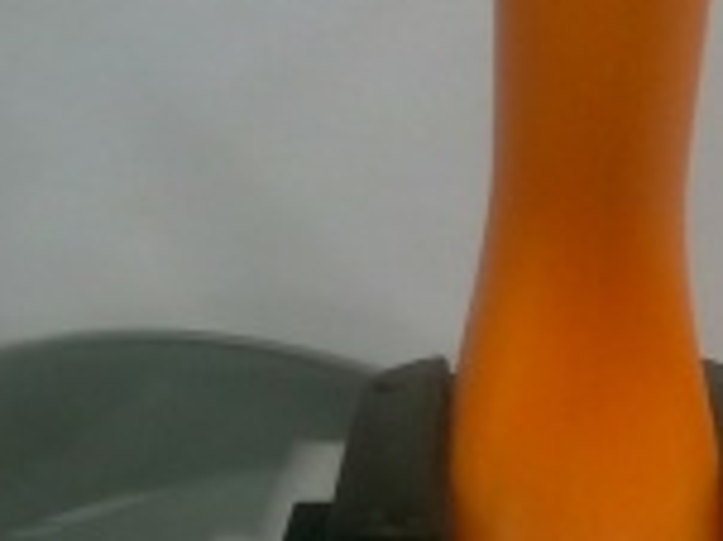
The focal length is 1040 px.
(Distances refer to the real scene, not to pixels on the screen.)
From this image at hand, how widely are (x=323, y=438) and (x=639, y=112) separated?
114mm

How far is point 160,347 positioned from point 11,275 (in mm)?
64

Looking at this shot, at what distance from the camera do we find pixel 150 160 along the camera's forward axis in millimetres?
253

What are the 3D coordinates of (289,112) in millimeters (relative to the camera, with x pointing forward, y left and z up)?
(249, 16, 36)

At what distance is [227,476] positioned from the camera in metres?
0.198

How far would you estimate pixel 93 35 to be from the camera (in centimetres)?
28.2

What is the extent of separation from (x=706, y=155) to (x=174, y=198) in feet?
0.384

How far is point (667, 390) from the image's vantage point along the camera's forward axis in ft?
0.289

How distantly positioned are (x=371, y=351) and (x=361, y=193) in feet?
0.129

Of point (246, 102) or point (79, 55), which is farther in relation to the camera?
point (79, 55)

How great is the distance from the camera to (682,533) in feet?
0.253

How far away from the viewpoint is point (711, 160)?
0.683ft

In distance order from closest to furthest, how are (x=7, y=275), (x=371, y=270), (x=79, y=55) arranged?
1. (x=371, y=270)
2. (x=7, y=275)
3. (x=79, y=55)

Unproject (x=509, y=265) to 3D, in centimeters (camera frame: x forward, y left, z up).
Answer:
(10.4, -1.5, 0.0)

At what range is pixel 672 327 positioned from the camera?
9.4 centimetres

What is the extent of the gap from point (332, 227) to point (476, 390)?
0.446ft

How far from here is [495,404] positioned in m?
0.089

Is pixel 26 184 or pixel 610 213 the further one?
pixel 26 184

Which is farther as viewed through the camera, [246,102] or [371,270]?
[246,102]

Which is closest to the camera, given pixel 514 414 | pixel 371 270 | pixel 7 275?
pixel 514 414

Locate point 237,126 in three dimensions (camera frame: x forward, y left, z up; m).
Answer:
(0.251, 0.028, 0.033)

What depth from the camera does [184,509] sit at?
19.7 cm
